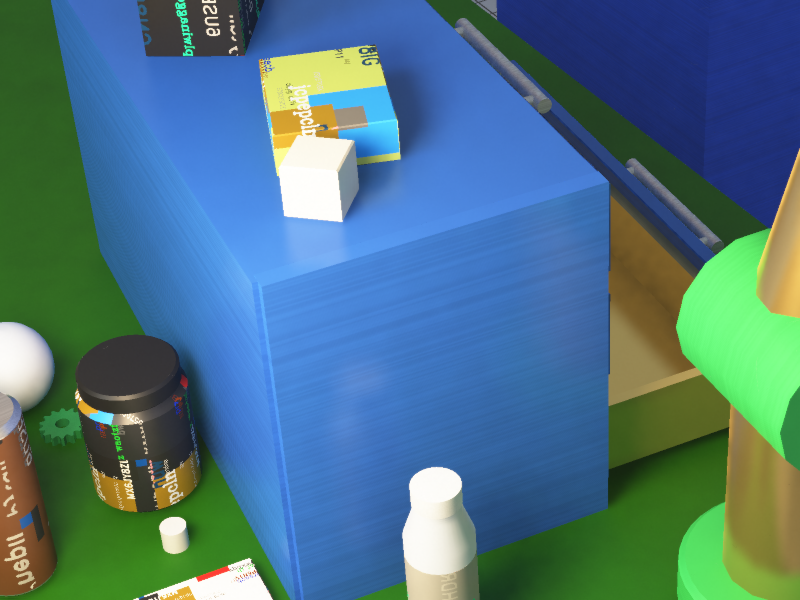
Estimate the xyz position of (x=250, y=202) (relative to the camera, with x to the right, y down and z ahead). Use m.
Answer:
(-0.087, -0.056, 1.077)

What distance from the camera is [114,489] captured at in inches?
48.53

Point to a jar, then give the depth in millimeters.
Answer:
[138, 423], 1195 millimeters

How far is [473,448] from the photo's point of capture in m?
1.141

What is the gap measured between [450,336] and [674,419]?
0.726ft

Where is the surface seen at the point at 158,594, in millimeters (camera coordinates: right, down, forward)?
(-152, 185, 1170)

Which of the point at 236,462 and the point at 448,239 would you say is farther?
the point at 236,462

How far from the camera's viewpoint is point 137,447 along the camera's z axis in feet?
3.957

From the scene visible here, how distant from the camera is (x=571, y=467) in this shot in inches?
46.70

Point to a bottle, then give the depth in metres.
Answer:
(439, 540), 1.068 metres

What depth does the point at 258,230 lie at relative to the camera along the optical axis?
1.054m

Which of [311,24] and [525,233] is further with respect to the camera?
[311,24]

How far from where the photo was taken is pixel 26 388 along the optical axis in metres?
1.305

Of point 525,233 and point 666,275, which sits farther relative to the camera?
point 666,275

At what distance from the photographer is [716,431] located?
1276 mm

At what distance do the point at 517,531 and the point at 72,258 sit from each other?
1.593 ft

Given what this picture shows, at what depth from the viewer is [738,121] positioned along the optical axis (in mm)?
2479

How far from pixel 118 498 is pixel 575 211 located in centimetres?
37.9

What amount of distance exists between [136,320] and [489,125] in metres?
0.408
